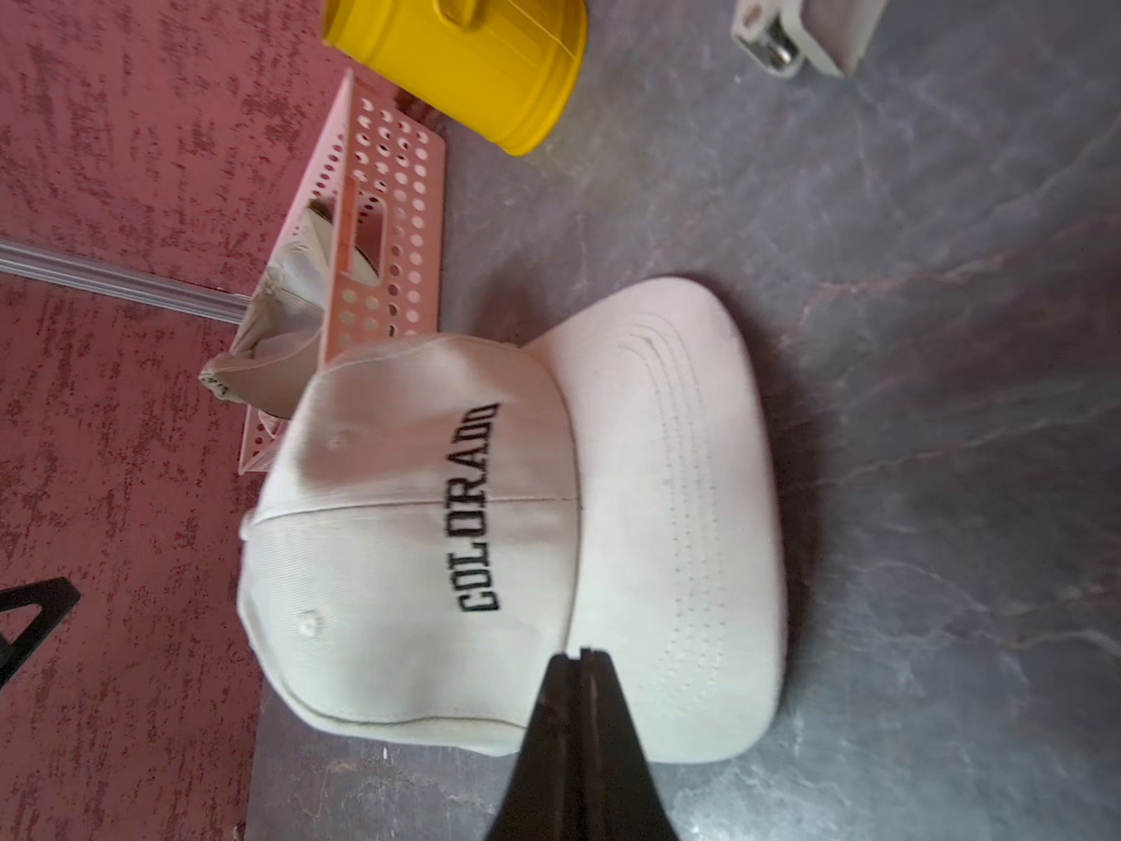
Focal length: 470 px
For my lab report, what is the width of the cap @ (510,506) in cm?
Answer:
About 19.0 cm.
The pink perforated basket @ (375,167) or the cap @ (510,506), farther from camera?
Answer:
Looks like the pink perforated basket.
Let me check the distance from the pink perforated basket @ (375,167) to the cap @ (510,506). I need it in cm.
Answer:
approx 29.3 cm
